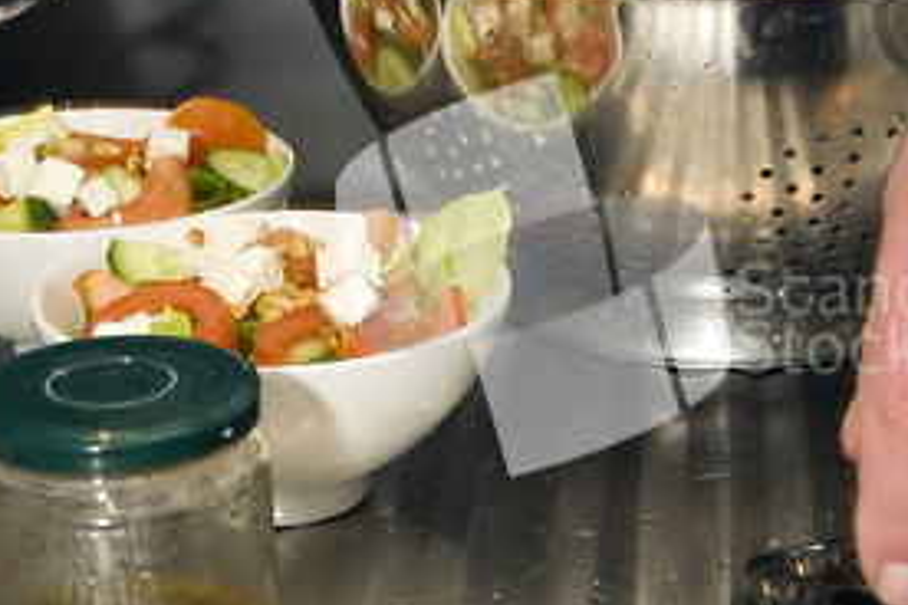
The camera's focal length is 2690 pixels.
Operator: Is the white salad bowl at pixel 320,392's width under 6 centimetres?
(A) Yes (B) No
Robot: (B) No
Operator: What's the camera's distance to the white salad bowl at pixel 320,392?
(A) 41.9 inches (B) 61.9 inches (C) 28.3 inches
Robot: (C) 28.3 inches
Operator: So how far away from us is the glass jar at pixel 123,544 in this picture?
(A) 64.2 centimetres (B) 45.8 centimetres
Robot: (A) 64.2 centimetres
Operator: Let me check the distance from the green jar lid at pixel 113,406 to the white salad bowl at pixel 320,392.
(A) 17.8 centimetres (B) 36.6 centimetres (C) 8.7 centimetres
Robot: (C) 8.7 centimetres
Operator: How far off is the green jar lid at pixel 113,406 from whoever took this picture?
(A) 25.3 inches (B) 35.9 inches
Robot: (A) 25.3 inches
